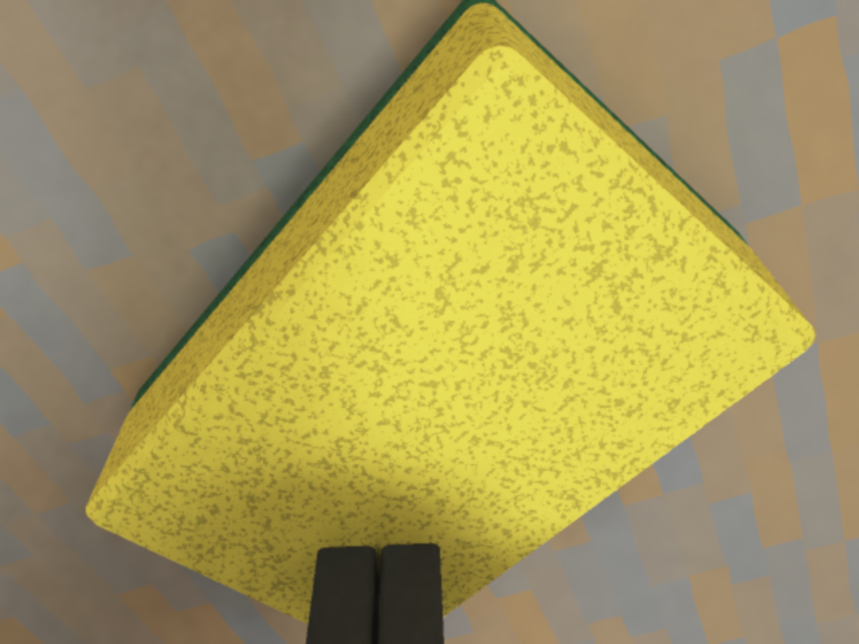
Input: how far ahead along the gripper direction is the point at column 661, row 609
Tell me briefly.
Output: Roughly 3.6 cm ahead of the tips.
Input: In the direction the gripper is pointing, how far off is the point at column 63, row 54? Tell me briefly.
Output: 3.1 cm more.
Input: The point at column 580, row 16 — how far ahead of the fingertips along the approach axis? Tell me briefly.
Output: Still 3.1 cm.
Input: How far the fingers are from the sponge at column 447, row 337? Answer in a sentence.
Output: The sponge at column 447, row 337 is 5.3 cm away.
